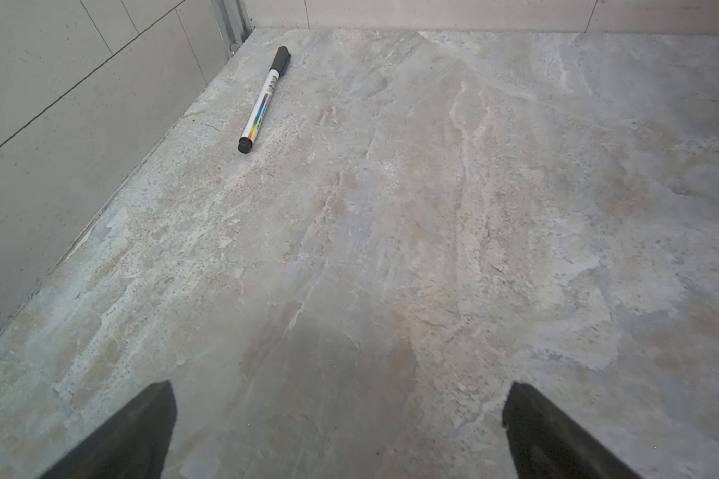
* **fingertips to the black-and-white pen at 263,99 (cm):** 26.1
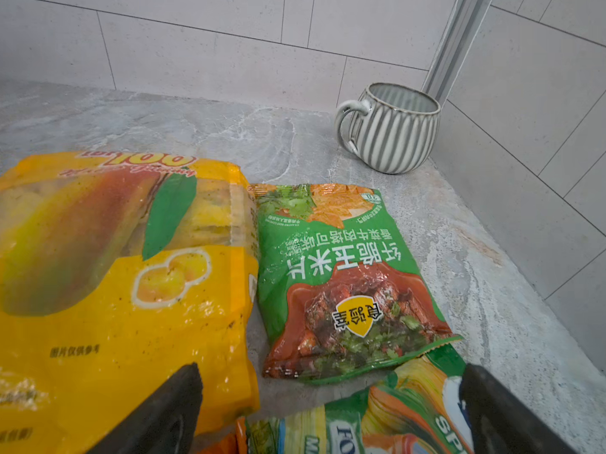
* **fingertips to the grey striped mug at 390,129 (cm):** 25.3
